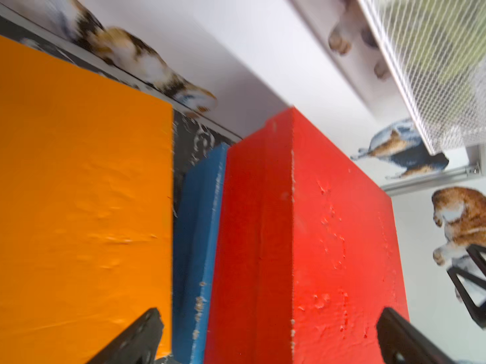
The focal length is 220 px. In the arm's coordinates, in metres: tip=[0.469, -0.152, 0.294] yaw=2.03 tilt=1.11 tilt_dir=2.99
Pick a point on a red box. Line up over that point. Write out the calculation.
Red box: at (308, 269)
Where the gripper would land: (132, 300)
Gap right in the image ≈ 0.095 m
Gap up in the image ≈ 0.025 m
Image right, in the arm's axes = (cos(yaw), sin(yaw)) = (cos(2.03), sin(2.03)) = (-0.443, 0.896)
Image up, in the arm's axes = (-sin(yaw), cos(yaw)) = (-0.896, -0.443)
Move = gap right × image right + gap up × image up = 0.095 × (-0.443, 0.896) + 0.025 × (-0.896, -0.443) = (-0.064, 0.074) m
Goal = tip + move = (0.469, -0.152) + (-0.064, 0.074) = (0.405, -0.078) m
Length of the move = √((-0.064)² + 0.074²) = 0.098 m
Lined up to begin with (within 0.02 m)? 0.098 ≥ 0.02, so no
